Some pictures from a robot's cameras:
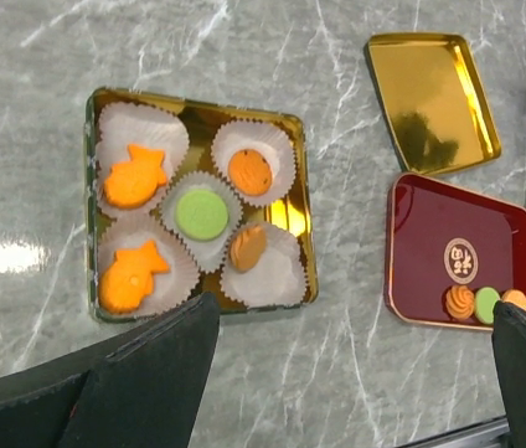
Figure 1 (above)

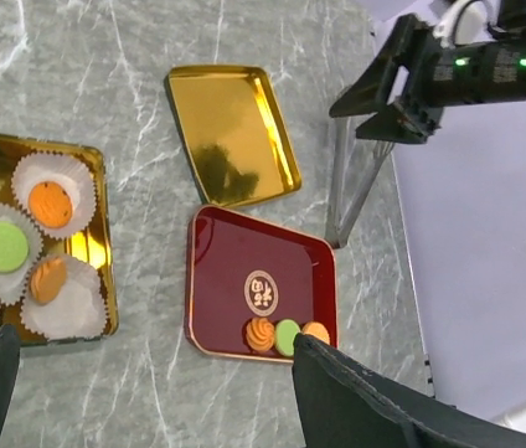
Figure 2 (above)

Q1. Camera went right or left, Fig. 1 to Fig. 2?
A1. right

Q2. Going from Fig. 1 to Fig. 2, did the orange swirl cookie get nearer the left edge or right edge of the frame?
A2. left edge

